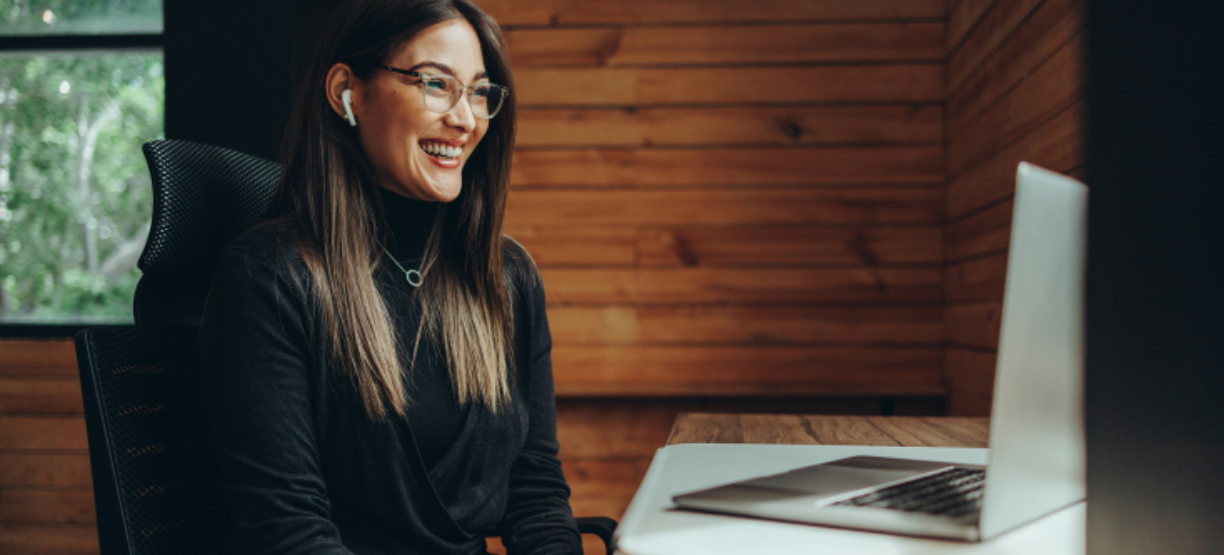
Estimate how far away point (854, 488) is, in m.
0.559
